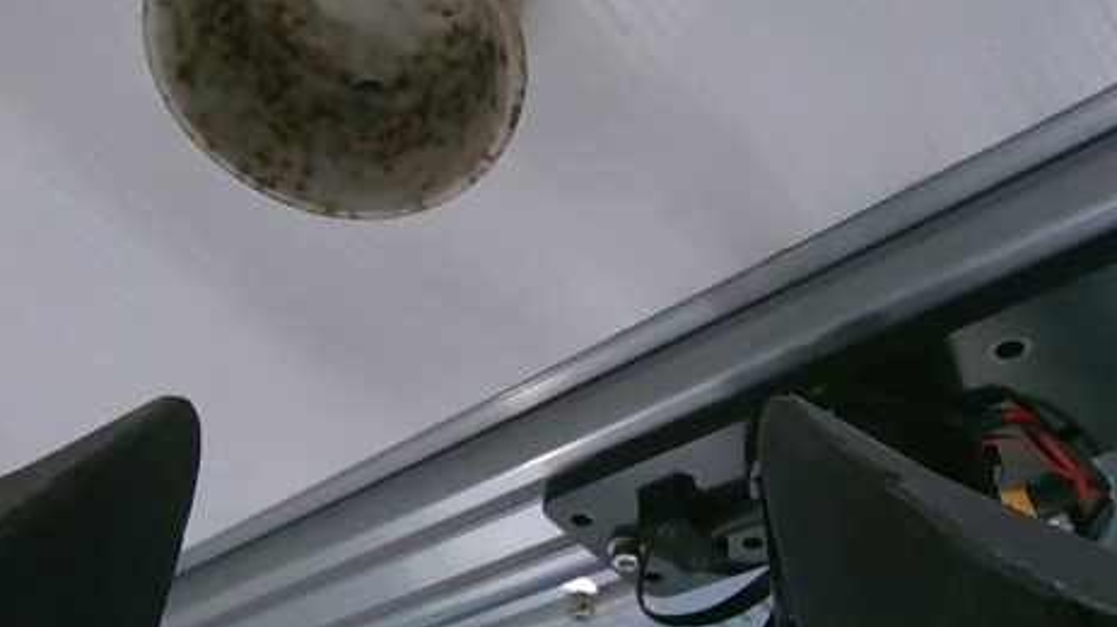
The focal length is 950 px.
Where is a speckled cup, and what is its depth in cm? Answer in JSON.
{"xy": [336, 44], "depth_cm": 21.1}
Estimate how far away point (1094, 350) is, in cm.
24.8
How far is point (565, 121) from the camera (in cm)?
22.4
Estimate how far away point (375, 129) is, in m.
0.212
